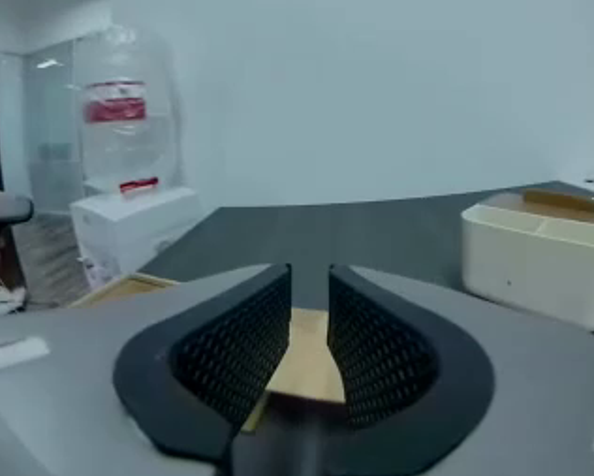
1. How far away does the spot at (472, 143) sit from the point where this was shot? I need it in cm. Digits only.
70.9
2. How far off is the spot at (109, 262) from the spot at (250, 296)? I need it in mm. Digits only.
707
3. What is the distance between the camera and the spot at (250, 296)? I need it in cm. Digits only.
9.7
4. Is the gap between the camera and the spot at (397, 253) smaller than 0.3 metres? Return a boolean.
False
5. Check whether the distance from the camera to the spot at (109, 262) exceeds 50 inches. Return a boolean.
False
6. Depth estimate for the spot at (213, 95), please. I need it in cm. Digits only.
77.0
